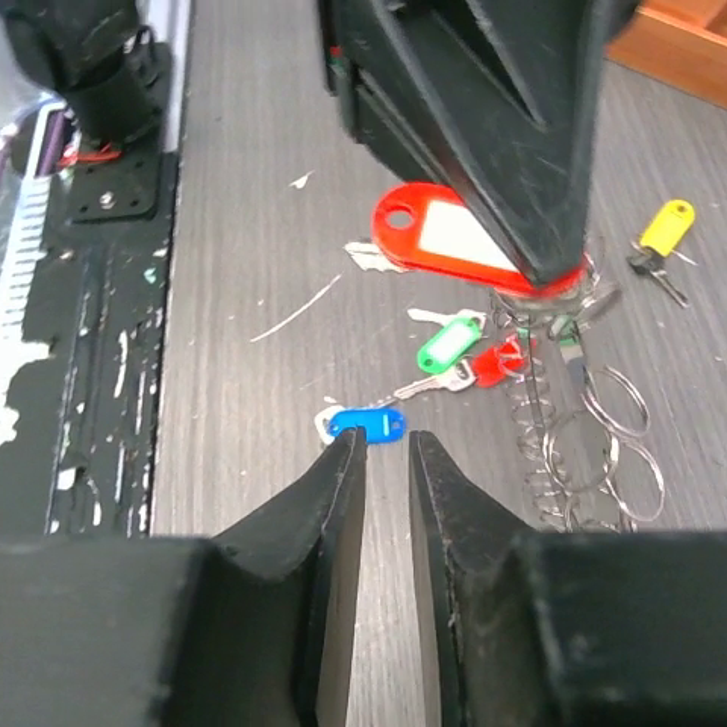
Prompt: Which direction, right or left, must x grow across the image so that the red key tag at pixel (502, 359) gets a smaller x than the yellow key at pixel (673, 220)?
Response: Right

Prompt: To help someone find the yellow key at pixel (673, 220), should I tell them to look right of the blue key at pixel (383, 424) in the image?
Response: Yes

